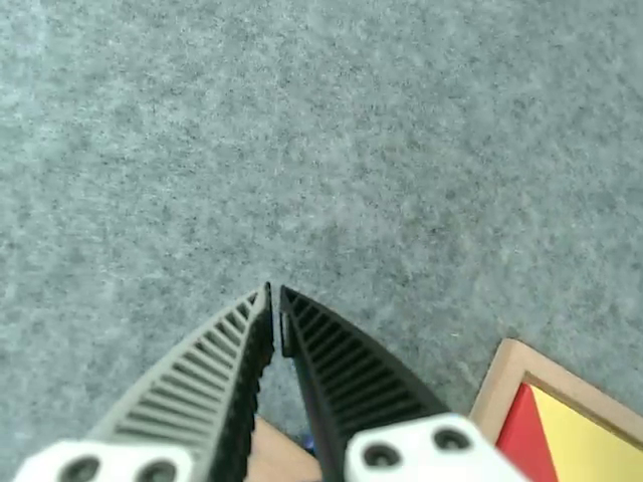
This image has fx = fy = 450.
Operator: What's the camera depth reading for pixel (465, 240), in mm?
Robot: about 205 mm
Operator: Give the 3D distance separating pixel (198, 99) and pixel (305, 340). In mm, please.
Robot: about 121 mm
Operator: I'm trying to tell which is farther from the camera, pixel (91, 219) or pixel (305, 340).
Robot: pixel (91, 219)
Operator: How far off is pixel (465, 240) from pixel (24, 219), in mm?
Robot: about 176 mm
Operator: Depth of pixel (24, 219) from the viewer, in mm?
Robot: about 161 mm
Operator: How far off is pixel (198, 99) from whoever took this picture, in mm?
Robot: about 184 mm
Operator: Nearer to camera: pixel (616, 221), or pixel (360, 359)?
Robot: pixel (360, 359)
